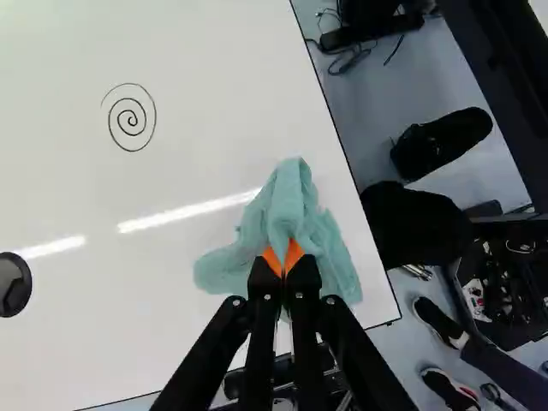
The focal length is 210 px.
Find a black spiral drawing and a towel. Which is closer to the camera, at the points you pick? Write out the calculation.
Black spiral drawing: pixel (130, 104), depth ≈ 28.5 cm
Towel: pixel (284, 211), depth ≈ 19.1 cm
Compare the depths: 19.1 < 28.5
Closer to the camera: towel
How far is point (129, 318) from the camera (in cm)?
25.2
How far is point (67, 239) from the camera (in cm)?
26.5
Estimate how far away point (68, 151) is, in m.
0.278
